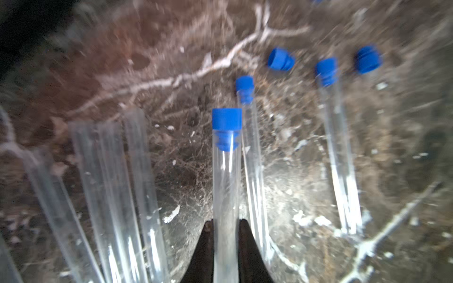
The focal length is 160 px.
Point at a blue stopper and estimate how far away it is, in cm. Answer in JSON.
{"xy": [368, 61], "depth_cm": 14.5}
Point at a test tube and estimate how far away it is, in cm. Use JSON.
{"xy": [244, 83], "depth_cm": 13.4}
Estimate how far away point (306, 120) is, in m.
0.152
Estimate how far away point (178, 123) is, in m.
0.143
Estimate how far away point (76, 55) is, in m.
0.136
